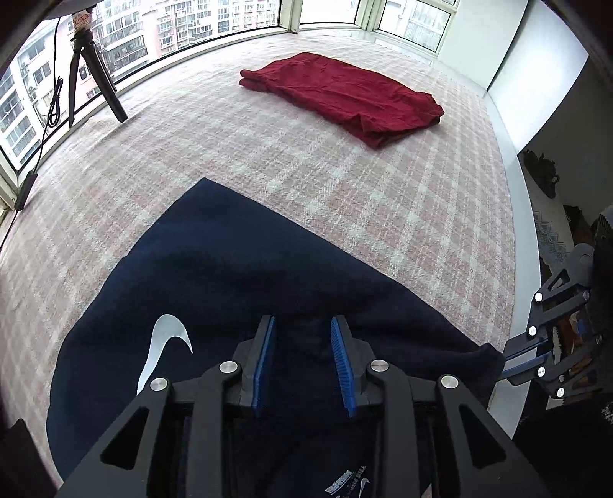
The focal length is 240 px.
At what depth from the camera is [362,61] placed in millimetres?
422

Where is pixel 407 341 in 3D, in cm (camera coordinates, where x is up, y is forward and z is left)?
(-5.6, 13.7, -6.8)

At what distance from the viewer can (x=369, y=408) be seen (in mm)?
63

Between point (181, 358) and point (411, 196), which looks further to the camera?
point (411, 196)

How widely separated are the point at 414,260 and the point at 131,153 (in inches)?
13.50

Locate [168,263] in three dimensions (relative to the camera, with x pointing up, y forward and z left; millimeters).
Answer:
(-4, 140, 91)

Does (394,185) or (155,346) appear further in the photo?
(394,185)

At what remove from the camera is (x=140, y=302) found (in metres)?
0.13

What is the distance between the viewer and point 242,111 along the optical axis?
0.26 m

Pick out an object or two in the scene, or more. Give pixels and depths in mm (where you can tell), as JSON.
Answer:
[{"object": "black tripod", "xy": [95, 77]}, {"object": "pink plaid cloth", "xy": [345, 184], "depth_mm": 219}, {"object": "folded navy sweatshirt", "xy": [229, 276], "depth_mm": 141}, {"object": "folded red garment", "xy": [345, 91], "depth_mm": 283}]

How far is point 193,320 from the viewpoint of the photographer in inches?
5.08

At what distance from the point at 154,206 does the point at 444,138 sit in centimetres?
41.9

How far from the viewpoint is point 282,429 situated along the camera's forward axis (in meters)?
0.11

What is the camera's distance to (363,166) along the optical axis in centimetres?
23.5

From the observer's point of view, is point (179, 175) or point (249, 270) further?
point (179, 175)

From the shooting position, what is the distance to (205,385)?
0.210 feet

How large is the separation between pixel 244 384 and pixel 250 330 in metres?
0.07

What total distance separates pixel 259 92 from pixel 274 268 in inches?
11.65
